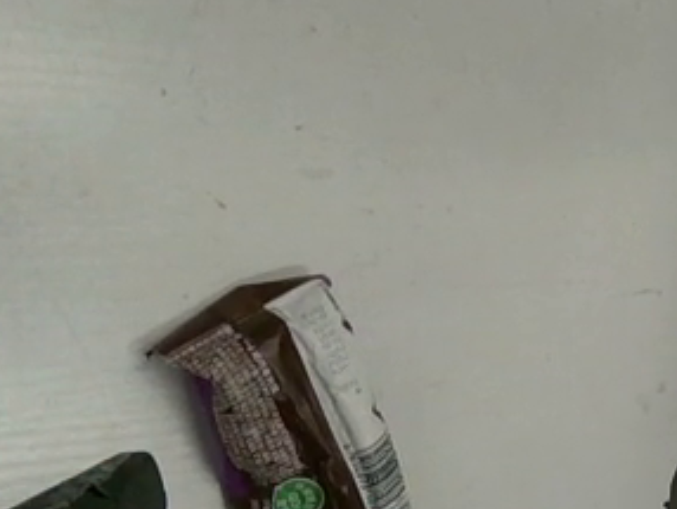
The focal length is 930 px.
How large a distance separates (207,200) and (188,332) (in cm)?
3.9

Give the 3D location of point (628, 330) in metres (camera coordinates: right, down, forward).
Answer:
(0.136, 0.035, 0.424)

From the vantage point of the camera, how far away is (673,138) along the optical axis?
443mm

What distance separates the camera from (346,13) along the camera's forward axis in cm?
31.0

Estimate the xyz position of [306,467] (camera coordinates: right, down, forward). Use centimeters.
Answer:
(-0.9, 6.3, 27.4)

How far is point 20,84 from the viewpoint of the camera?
243mm

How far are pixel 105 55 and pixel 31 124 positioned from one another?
0.028m

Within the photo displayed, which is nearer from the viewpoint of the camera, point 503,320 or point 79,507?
point 79,507

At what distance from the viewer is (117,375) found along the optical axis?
26.0 cm

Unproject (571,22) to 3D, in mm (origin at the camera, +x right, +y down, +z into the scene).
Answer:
(96, -95, 387)

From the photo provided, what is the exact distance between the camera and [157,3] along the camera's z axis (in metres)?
0.267

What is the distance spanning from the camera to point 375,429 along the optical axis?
0.284m

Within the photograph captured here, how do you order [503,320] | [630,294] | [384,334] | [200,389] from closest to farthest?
[200,389] < [384,334] < [503,320] < [630,294]

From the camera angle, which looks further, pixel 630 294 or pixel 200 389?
pixel 630 294

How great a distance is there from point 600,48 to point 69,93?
0.784ft

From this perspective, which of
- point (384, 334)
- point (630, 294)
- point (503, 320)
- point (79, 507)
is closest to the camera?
point (79, 507)

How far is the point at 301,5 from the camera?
29.9 cm

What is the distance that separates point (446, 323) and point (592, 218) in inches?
3.98

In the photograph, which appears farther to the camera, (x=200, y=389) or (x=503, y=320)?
(x=503, y=320)

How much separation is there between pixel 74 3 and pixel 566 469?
271 mm

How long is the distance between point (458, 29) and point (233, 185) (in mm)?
113

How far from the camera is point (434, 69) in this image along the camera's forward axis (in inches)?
13.23

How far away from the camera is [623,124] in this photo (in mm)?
415
